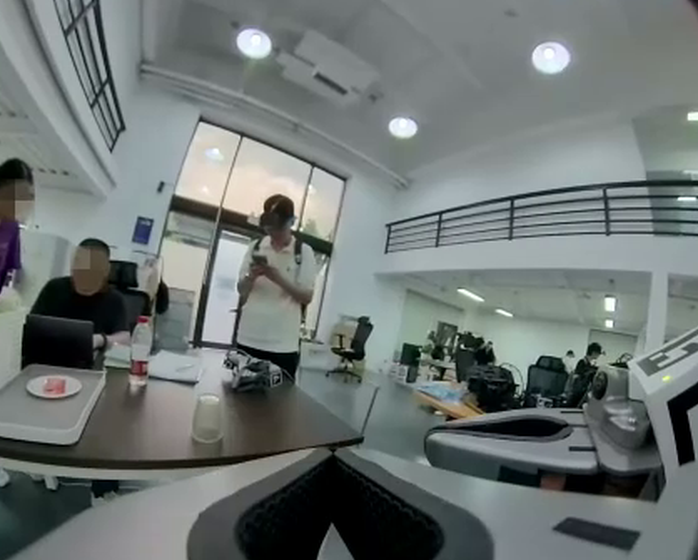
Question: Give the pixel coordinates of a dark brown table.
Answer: <266, 423>

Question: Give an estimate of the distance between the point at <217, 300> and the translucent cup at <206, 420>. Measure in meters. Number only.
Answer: 4.41

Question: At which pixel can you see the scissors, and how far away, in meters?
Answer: Not in frame.

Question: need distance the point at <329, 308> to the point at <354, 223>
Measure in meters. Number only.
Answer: 2.01

